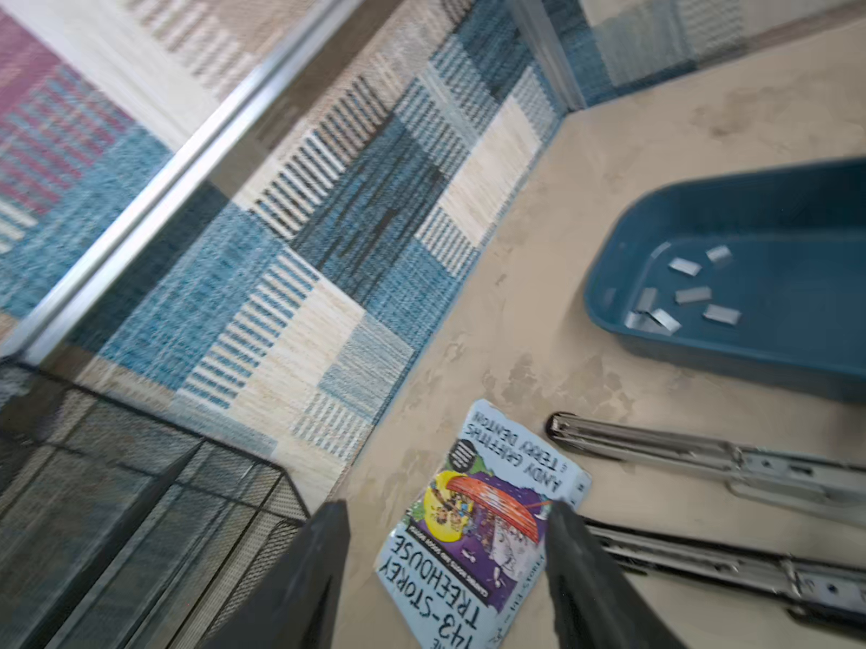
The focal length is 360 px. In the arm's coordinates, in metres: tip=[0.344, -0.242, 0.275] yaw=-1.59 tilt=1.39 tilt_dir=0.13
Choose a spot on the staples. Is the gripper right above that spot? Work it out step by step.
Staples: at (690, 296)
Spot straight below the gripper: below the picture
Offset right in the picture ≈ 0.118 m
Offset up in the picture ≈ 0.233 m
Picture right, in the arm's axes = (cos(yaw), sin(yaw)) = (cos(-1.59), sin(-1.59)) = (-0.019, -1.000)
Picture up, in the arm's axes = (-sin(yaw), cos(yaw)) = (1.000, -0.019)
Move = offset right * picture right + offset up * picture up = 0.118 * (-0.019, -1.000) + 0.233 * (1.000, -0.019) = (0.231, -0.122) m
New position = tip + move = (0.344, -0.242) + (0.231, -0.122) = (0.575, -0.364) m
Length of the move = sqrt(0.231^2 + (-0.122)^2) = 0.261 m
Lined up (within 0.02 m)? 0.261 >= 0.02, so no
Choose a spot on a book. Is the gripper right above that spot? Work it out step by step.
Book: at (482, 539)
Spot straight below the gripper: below the picture
Offset right in the picture ≈ -0.133 m
Offset up in the picture ≈ 0.089 m
Picture right, in the arm's axes = (cos(yaw), sin(yaw)) = (cos(-1.59), sin(-1.59)) = (-0.019, -1.000)
Picture up, in the arm's axes = (-sin(yaw), cos(yaw)) = (1.000, -0.019)
Move = offset right * picture right + offset up * picture up = -0.133 * (-0.019, -1.000) + 0.089 * (1.000, -0.019) = (0.092, 0.131) m
New position = tip + move = (0.344, -0.242) + (0.092, 0.131) = (0.436, -0.111) m
Length of the move = sqrt(0.092^2 + 0.131^2) = 0.160 m
Lined up (within 0.02 m)? 0.160 >= 0.02, so no
